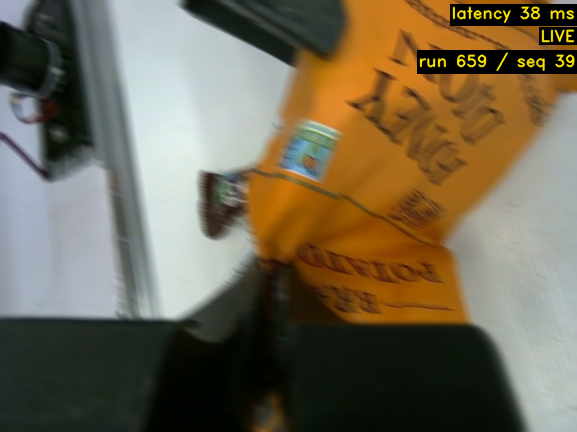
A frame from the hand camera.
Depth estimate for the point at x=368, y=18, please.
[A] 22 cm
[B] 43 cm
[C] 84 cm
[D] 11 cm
[D]

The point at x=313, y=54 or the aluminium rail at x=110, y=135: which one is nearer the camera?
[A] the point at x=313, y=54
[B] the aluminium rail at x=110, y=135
[A]

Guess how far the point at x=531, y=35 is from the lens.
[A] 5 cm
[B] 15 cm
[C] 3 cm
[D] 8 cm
[B]

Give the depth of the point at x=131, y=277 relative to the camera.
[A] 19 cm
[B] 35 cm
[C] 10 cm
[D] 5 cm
[B]

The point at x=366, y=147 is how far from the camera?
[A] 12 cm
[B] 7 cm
[A]

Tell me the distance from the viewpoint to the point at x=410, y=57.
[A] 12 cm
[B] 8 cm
[A]

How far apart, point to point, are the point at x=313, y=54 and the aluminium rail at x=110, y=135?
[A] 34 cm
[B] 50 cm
[A]

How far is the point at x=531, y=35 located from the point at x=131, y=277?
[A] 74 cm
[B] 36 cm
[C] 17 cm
[B]

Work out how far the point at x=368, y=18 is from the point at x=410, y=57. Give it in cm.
2 cm

